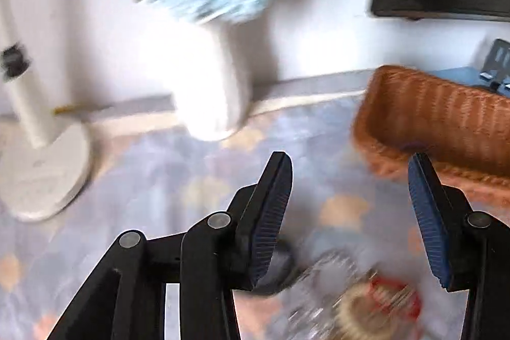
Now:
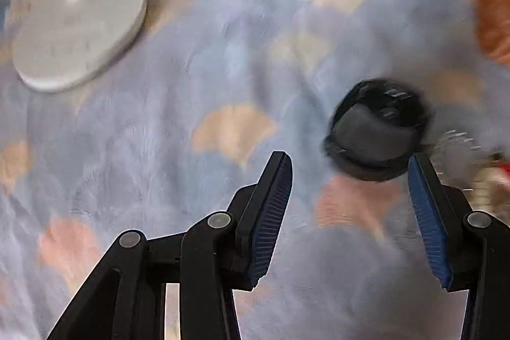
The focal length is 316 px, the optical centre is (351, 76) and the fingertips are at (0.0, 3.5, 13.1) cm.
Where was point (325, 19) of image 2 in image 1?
[228, 160]
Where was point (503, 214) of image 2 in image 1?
[370, 323]
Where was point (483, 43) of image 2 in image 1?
[373, 162]
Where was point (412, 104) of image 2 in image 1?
[283, 240]
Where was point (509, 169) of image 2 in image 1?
[383, 284]
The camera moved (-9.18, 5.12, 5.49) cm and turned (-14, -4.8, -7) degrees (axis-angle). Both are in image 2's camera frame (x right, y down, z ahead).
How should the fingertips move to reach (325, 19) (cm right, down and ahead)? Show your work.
In image 1: (228, 160)
Lens distortion: too large to triangulate
Depth by eye ≈ 29.9 cm
Right of the camera = (x - centre x) × depth / focal length = (325 - 351) × 29.9 / 316 = -2.5 cm
Down from the camera = (y - centre y) × depth / focal length = (19 - 76) × 29.9 / 316 = -5.4 cm
Offset = (right, down, depth) - fingertips = (-2.5, -5.4, 29.9) - (0.0, 3.5, 13.1) = (-2.5, -8.9, 16.8) cm
If I closed now, would that point be between the fingertips? no
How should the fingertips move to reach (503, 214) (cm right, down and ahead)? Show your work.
In image 1: (370, 323)
Lens distortion: too large to triangulate
Depth by eye ≈ 18.9 cm
Right of the camera ≈ 10.7 cm
Down from the camera ≈ 9.7 cm
Offset = (right, down, depth) - fingertips = (10.7, 9.7, 18.9) - (0.0, 3.5, 13.1) = (10.7, 6.2, 5.8) cm
If I closed now, would that point be between the fingertips? no
